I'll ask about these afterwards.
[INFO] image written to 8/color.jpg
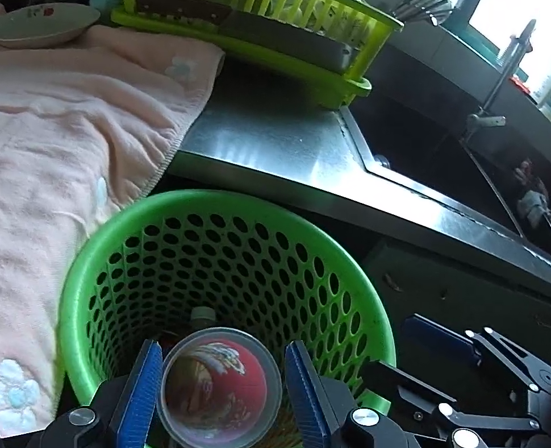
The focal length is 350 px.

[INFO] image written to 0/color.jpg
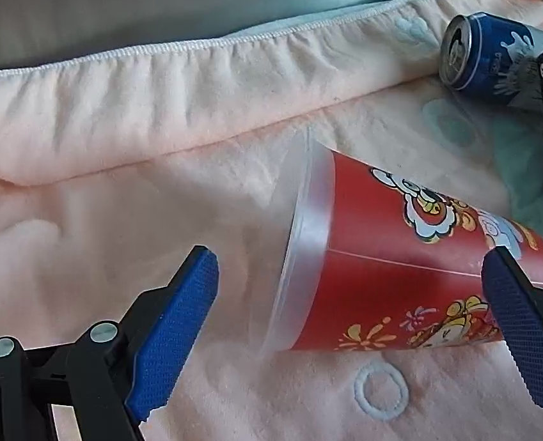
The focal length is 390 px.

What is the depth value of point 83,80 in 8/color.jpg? approximately 312 millimeters
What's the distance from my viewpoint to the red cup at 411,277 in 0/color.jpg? approximately 118 millimeters
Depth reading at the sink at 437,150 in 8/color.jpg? approximately 861 millimeters
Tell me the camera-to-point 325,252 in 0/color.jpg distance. approximately 111 millimeters
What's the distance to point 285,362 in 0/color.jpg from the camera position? approximately 165 millimeters
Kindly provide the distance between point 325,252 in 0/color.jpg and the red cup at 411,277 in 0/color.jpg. approximately 30 millimeters
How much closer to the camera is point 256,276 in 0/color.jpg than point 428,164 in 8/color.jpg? 697 millimeters
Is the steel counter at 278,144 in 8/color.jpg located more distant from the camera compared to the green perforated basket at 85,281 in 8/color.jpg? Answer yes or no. yes
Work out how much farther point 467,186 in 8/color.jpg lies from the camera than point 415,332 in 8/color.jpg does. approximately 501 millimeters
